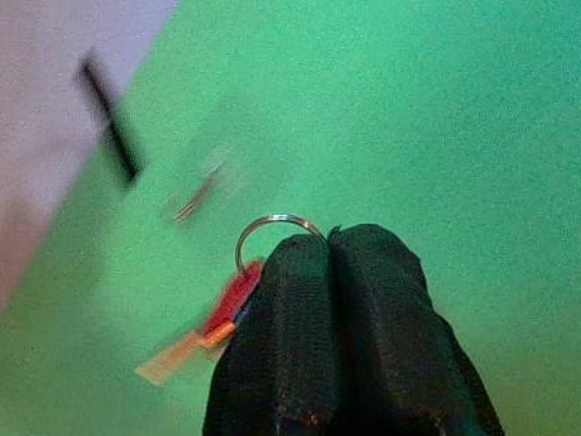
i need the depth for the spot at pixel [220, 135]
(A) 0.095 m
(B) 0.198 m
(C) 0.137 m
(B)
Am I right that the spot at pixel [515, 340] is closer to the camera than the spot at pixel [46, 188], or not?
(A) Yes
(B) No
(A)
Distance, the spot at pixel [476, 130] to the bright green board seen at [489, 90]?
0.011 m
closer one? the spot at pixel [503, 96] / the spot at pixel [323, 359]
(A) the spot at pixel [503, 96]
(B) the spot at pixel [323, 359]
(B)
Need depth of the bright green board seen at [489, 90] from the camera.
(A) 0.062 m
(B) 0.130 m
(B)
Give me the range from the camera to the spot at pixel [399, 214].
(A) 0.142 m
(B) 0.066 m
(A)
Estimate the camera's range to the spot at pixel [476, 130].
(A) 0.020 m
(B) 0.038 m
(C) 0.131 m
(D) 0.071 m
(C)
